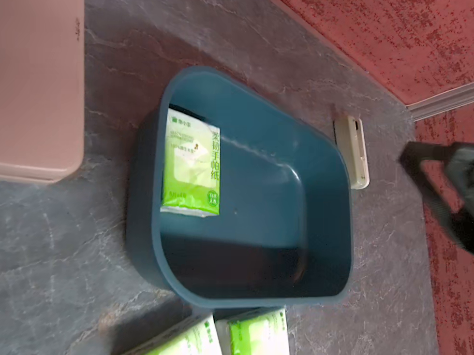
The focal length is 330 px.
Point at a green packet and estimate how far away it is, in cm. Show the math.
Pixel: (192, 138)
Opposite edges: (189, 214), (196, 118)
Size in pixels = sqrt((196 - 189)**2 + (214 - 118)**2) = 96 px
True size ~ 7.5 cm
Depth = focal length * true size / size in pixels = 330 * 7.5 / 96 = 25.8 cm
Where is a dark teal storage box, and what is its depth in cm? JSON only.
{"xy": [263, 255], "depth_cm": 34.8}
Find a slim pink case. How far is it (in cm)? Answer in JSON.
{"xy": [6, 124], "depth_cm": 17.8}
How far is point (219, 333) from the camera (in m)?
0.286
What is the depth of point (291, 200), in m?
0.395
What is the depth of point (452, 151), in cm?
15.8
